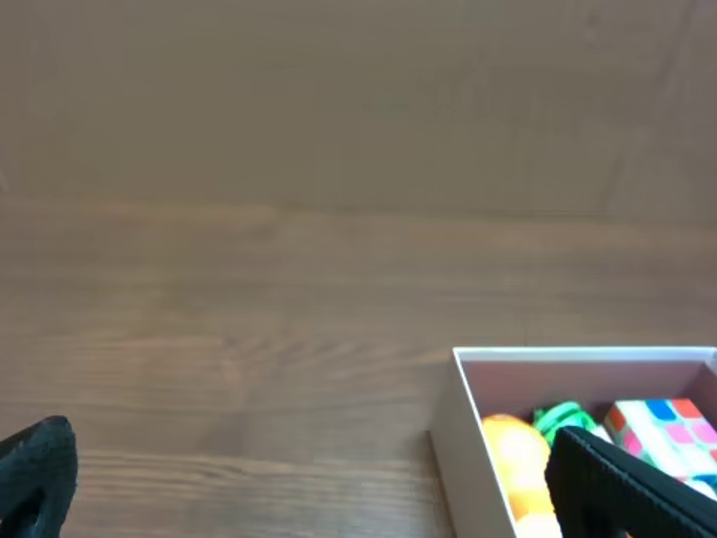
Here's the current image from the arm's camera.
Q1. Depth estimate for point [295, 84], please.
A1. Depth: 556 millimetres.

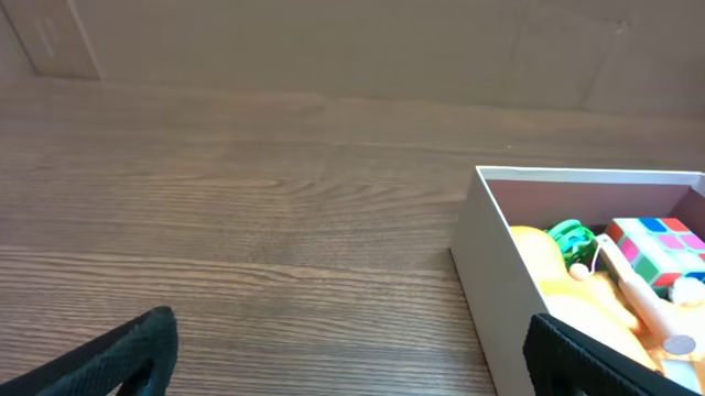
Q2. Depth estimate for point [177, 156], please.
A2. Depth: 428 millimetres.

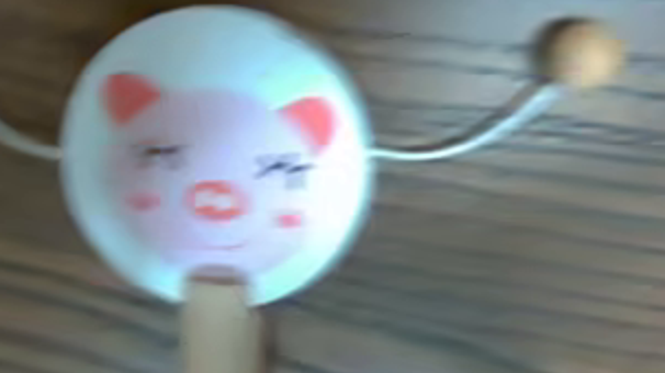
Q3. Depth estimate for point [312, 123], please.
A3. Depth: 118 millimetres.

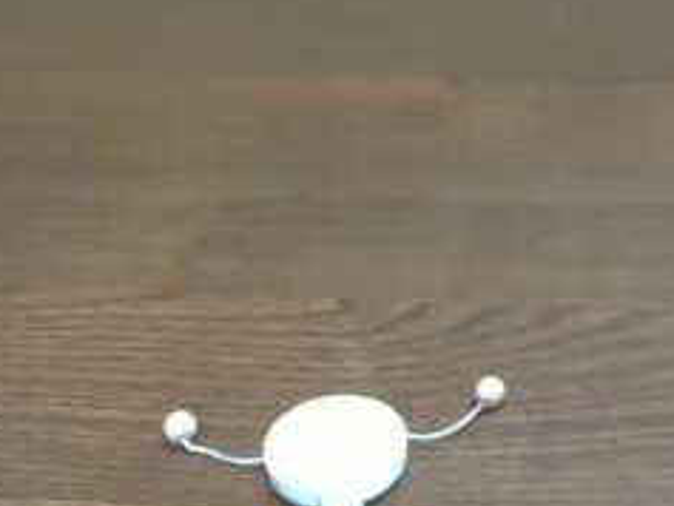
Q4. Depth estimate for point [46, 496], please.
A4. Depth: 329 millimetres.

